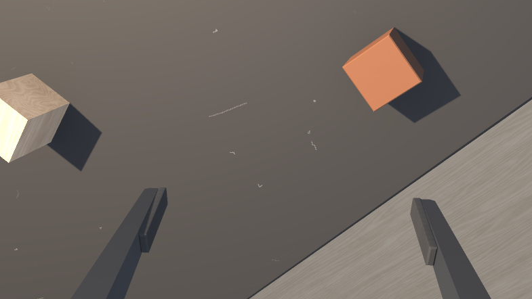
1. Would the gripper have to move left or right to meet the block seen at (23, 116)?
That's left.
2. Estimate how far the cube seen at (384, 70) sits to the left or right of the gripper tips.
It's 5.3 centimeters right.
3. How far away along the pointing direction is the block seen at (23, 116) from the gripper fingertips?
19.1 centimeters in the pointing direction.
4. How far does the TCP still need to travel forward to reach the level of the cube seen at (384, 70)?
14.7 centimeters from the fingertips.
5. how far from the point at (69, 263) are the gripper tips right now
My estimate: 37.8 centimeters.
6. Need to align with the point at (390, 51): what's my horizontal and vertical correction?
Translate 5.5 centimeters right and 0.2 centimeters up.
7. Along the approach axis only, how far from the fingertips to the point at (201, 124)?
20.5 centimeters ahead.
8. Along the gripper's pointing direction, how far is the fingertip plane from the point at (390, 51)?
Approximately 14.8 centimeters.
